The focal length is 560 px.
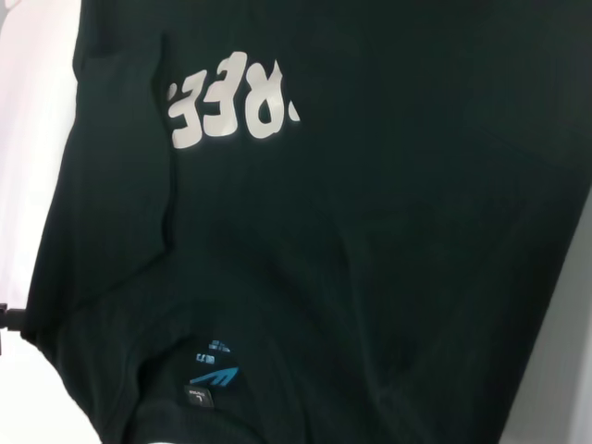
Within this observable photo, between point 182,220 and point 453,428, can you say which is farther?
point 182,220

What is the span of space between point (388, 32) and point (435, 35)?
0.027 meters

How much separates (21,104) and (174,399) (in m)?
0.462

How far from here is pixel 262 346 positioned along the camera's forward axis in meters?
0.310

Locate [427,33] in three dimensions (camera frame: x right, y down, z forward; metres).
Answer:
(0.058, -0.088, 0.260)

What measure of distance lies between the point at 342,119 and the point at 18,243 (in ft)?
1.469

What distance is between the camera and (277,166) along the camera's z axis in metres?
0.320

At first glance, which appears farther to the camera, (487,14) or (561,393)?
(487,14)

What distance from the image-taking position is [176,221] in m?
0.381

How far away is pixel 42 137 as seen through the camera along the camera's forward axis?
1.965 ft

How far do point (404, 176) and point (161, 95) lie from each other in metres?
0.232

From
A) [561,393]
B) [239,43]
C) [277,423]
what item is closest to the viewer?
[561,393]

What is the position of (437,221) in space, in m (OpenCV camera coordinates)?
(0.059, -0.001, 0.244)

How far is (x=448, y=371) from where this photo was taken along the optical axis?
0.228 m

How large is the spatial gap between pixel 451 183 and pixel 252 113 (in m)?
0.147

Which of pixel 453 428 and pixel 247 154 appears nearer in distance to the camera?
pixel 453 428

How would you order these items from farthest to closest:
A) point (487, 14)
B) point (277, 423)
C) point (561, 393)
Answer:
point (277, 423) > point (487, 14) > point (561, 393)

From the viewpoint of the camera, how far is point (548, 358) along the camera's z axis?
20.3 centimetres

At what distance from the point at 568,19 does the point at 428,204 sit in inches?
3.50

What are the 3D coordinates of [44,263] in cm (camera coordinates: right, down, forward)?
(-22.3, 3.5, 49.1)

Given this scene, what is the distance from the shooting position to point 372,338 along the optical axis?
255mm

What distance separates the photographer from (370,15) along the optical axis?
0.931ft

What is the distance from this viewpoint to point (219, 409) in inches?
13.11
